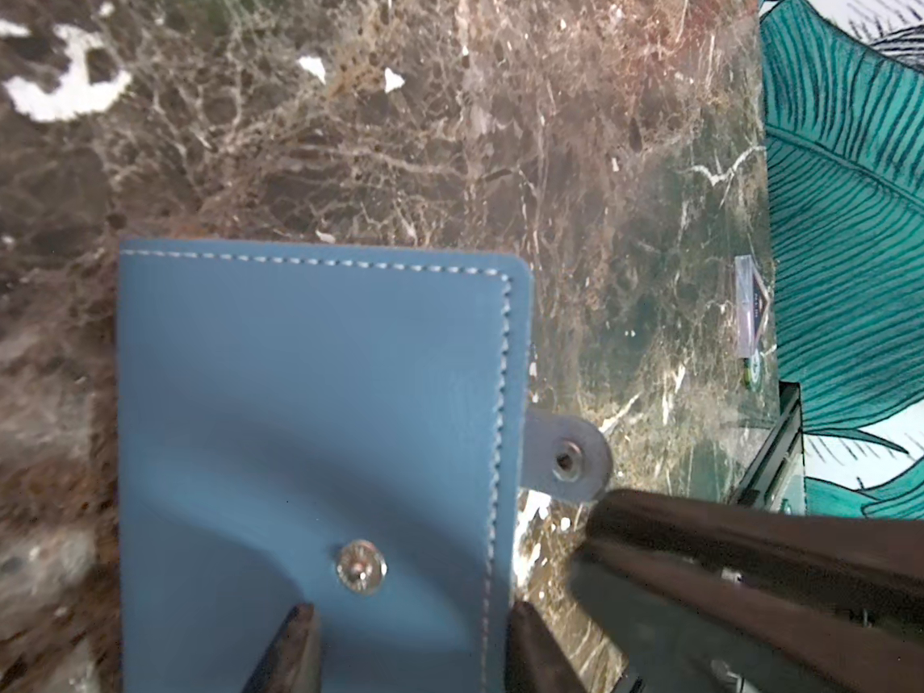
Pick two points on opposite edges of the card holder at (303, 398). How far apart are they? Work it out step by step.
Actual span ≈ 6.7 cm
Edges: (120, 530), (514, 530)
Span in pixels = 514 - 120 = 394 px
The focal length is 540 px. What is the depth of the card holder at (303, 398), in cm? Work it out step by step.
Distance = focal length * actual span / span in pixels = 540 * 6.7 / 394 = 9.2 cm
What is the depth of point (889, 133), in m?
0.475
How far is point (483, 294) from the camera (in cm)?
8.1
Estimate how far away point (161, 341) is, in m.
0.091
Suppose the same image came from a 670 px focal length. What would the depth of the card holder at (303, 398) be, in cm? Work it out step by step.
Distance = focal length * actual span / span in pixels = 670 * 6.7 / 394 = 11.4 cm
